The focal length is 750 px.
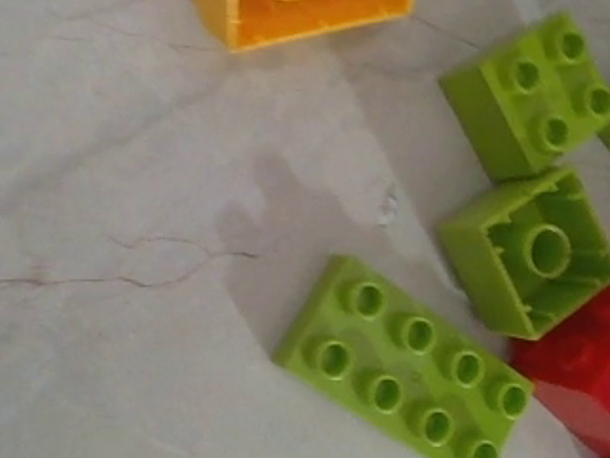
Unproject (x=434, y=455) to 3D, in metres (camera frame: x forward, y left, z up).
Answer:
(0.187, -0.031, -0.055)

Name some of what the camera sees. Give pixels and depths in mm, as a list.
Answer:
- flat green lego (407,367): 186 mm

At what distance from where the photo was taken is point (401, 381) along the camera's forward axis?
18.5 cm

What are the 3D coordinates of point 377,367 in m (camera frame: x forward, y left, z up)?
(0.183, -0.017, -0.033)

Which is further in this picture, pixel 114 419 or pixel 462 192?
pixel 462 192

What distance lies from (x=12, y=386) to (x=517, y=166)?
132 millimetres

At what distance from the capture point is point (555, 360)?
192 mm

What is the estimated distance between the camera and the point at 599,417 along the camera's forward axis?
0.189 metres

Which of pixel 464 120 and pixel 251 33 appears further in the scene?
pixel 464 120

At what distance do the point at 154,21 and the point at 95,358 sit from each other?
7.9 cm

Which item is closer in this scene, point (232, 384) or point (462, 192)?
point (232, 384)

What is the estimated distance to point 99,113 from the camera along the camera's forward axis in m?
0.167

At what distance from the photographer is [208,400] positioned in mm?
177

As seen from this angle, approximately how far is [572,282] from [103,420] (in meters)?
0.121

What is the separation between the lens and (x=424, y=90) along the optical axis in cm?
19.9

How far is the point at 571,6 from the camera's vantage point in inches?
8.57

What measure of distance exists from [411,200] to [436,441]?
6.0 cm

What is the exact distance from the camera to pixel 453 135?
0.664 feet
